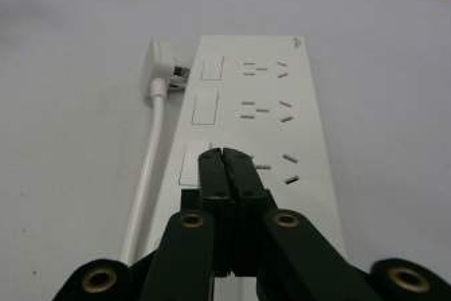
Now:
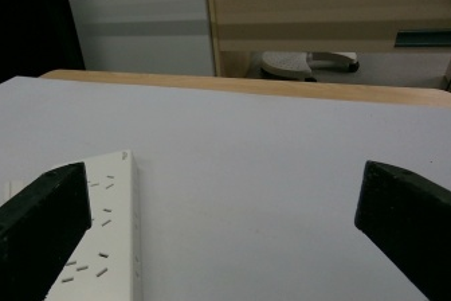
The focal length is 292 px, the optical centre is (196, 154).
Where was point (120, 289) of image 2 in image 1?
[321, 208]
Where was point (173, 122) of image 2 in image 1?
[343, 18]
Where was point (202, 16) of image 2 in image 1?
out of view
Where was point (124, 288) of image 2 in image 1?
[327, 208]
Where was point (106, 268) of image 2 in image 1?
[297, 176]
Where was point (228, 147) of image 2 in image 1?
[431, 64]
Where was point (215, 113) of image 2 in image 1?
[404, 17]
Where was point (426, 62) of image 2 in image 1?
out of view
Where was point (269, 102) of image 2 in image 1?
out of view
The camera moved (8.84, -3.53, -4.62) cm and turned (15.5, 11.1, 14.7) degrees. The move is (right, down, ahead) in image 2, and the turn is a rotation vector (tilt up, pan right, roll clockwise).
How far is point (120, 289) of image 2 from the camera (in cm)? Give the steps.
Match in image 1: (321, 208)
Lens distortion: small
With the camera's turn undone = (321, 208) rotated by (-15.5, -11.1, -14.7) degrees = (285, 261)
Disparity in x = 285 - 120 = 165 px
Pixels from centre = 285 - 196 = 89 px
Depth = (focal length · move right - pixels from centre · move ahead) / disparity = (292 · 8.84 - 89 · (-4.62)) / 165 = (2581.28 - (-411.18)) / 165 = 2992.46 / 165 = 18.1 cm
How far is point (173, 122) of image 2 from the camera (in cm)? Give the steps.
Match in image 1: (343, 18)
Lens distortion: small
With the camera's turn undone = (343, 18) rotated by (-15.5, -11.1, -14.7) degrees = (245, 89)
Disparity in x = 245 - 173 = 72 px
Pixels from centre = 245 - 196 = 49 px
Depth = (focal length · move right - pixels from centre · move ahead) / disparity = (292 · 8.84 - 49 · (-4.62)) / 72 = (2581.28 - (-226.38)) / 72 = 2807.66 / 72 = 39.0 cm
